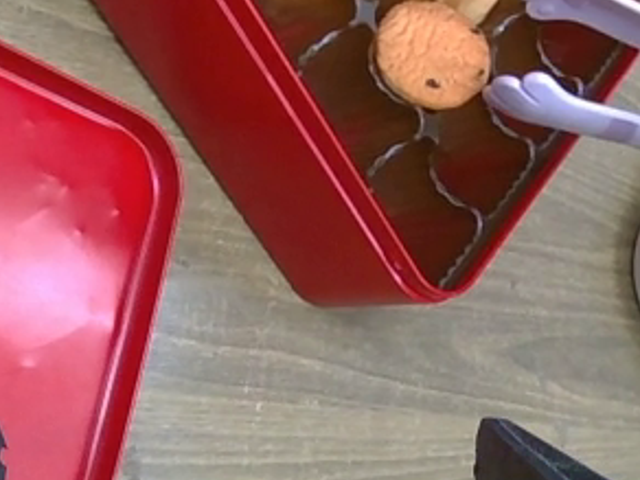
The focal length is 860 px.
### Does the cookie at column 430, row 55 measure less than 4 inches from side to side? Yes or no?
Yes.

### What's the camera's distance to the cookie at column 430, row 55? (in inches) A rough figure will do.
11 inches.

